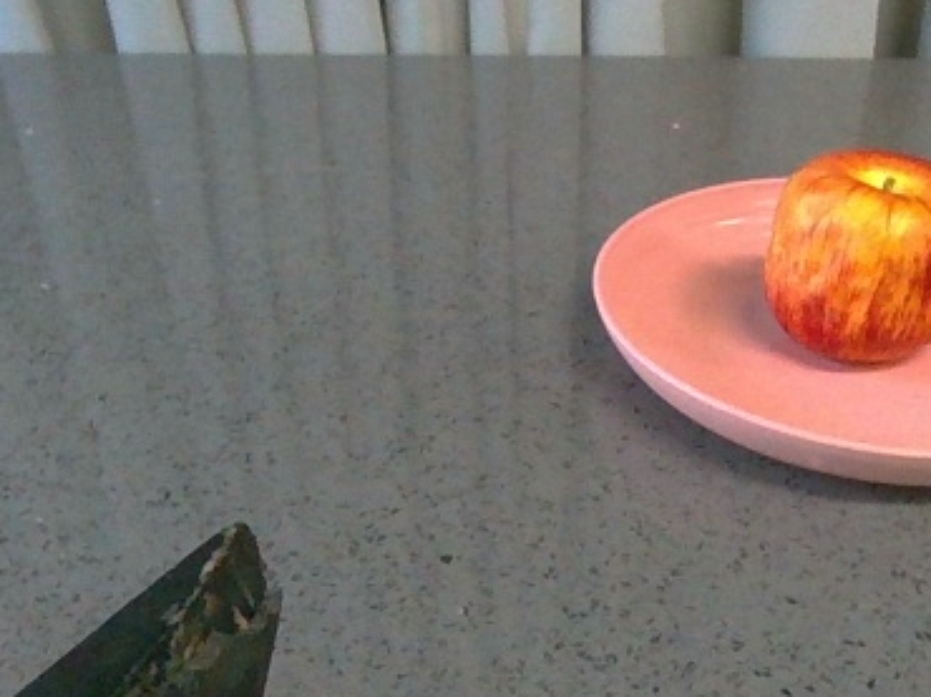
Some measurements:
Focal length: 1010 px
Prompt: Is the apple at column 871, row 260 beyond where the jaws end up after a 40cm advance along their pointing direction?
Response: no

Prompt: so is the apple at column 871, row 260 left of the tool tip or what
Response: no

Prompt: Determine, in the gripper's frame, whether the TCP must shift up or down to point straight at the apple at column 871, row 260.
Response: down

